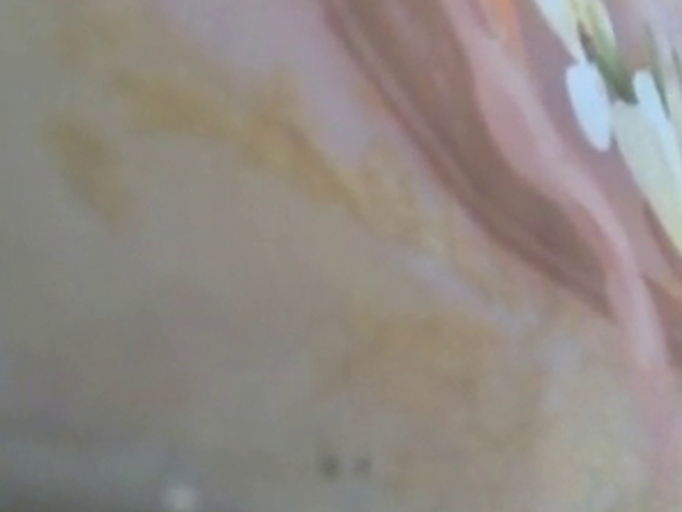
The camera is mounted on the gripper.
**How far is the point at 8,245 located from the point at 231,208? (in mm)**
11 mm

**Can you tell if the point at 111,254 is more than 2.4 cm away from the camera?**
yes

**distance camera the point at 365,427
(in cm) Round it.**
5 cm

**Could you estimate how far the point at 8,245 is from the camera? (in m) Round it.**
0.04 m

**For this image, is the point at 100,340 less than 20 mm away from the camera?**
no

